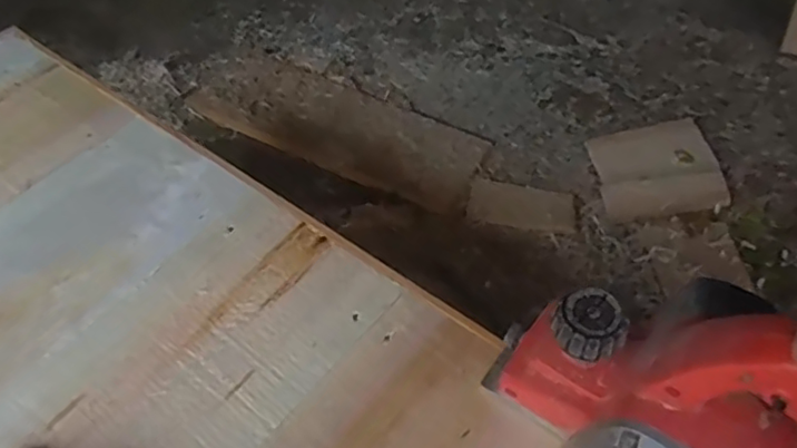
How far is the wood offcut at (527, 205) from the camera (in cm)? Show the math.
Edge pixels: (469, 198), (575, 216)
Real size ≈ 16.4 cm
Apparent size = √((575 - 469)² + (216 - 198)²) = 108 px
Focal length ≈ 650 px
Distance from the camera = focal length · real size / apparent size = 650 · 16.4 / 108 = 98.7 cm
